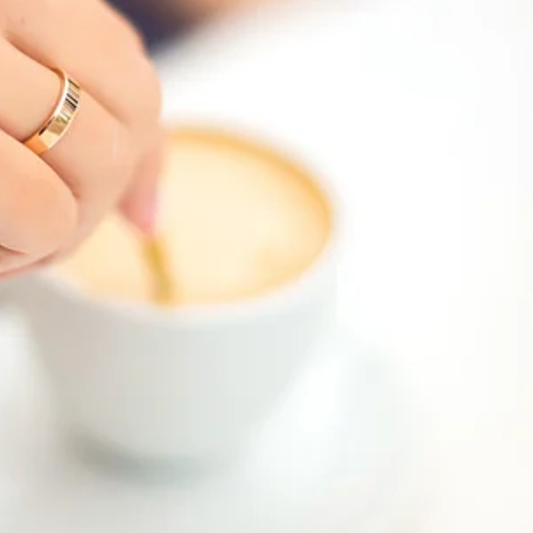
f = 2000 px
Could you estimate how far the white saucer is from the camera, in m?
Answer:
0.567
How much does the gold ring measure along its longest side, in m?
Answer:
0.020
